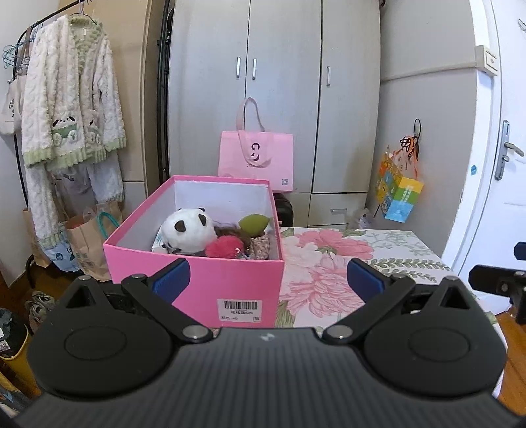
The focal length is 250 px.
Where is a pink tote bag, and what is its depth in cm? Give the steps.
Position in the image: (263, 155)
Endpoints: (220, 141), (293, 146)
Apparent size = √((293 − 220)² + (146 − 141)²) = 73 px
Real size ≈ 30.9 cm
Depth = focal length × real size / apparent size = 250 × 30.9 / 73 = 105.8 cm
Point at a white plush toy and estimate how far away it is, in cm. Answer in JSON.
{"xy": [187, 230], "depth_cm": 33.3}
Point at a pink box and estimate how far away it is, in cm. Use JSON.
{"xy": [227, 200], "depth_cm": 50.4}
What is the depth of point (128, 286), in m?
0.078
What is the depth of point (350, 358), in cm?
4.7
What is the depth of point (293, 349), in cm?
5.1
